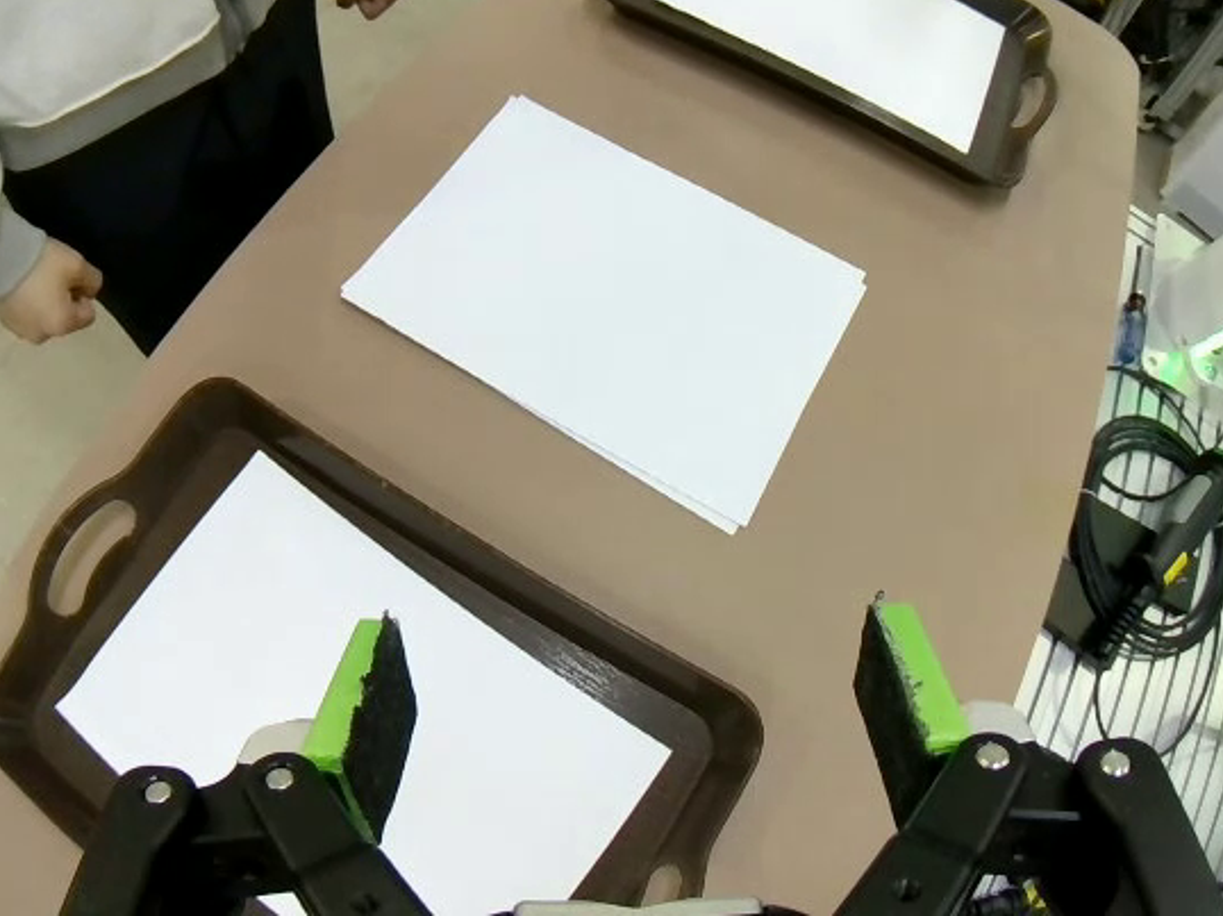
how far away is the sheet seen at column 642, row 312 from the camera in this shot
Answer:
53.6 centimetres
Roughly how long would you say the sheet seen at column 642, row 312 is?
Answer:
29.4 centimetres
